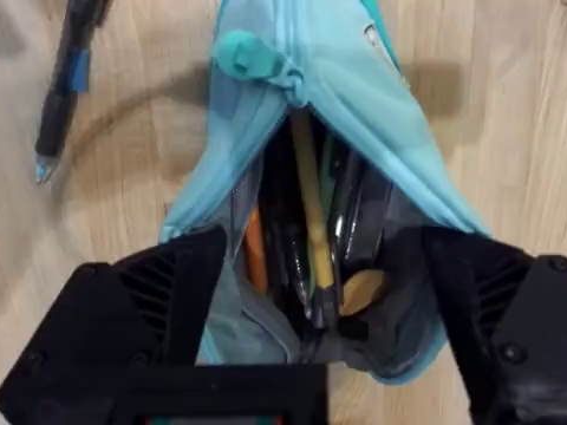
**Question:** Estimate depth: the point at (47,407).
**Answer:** About 10cm

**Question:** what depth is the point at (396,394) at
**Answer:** About 32cm

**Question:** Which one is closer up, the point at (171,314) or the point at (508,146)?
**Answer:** The point at (171,314)

